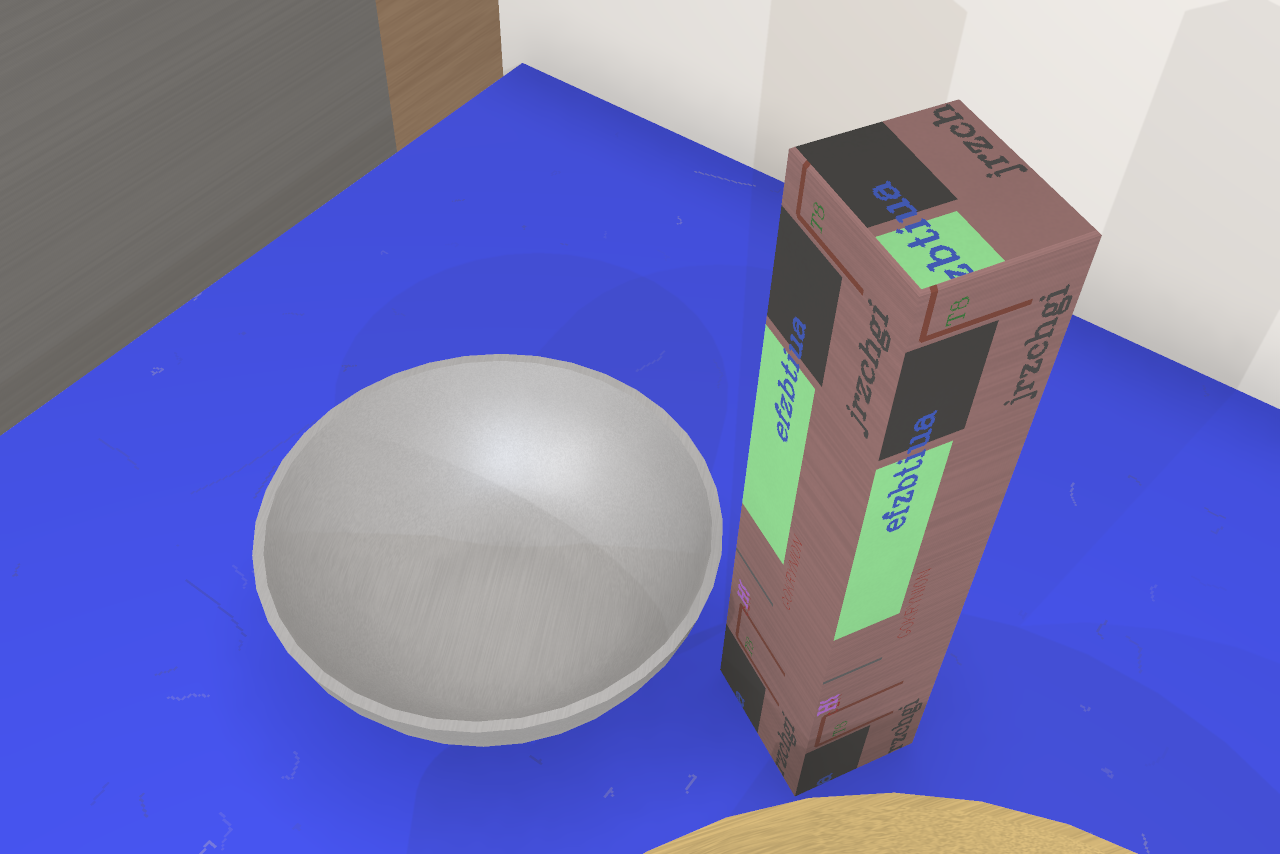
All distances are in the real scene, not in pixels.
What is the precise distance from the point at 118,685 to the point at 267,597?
0.234ft

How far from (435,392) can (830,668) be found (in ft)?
0.522

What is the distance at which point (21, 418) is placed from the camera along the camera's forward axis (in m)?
0.601

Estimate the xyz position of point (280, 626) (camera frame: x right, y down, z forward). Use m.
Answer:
(-0.093, 0.052, 0.344)

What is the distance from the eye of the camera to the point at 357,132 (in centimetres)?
70.0

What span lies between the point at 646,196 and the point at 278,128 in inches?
8.62

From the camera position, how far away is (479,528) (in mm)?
420

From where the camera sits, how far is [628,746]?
37.7 cm

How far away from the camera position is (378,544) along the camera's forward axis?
407 mm

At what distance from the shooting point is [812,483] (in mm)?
289

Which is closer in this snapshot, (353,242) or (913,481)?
(913,481)

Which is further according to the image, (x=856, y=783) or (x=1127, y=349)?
(x=1127, y=349)

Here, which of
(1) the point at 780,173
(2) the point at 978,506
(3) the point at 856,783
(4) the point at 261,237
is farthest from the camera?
(4) the point at 261,237

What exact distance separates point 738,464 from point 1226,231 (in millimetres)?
178

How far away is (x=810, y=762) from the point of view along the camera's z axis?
354mm

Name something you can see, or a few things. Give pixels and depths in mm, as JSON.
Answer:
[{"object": "box", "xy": [888, 422], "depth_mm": 248}]

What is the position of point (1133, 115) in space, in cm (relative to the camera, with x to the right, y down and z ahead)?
(16.1, -10.2, 43.2)

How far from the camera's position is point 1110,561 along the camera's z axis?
423 mm
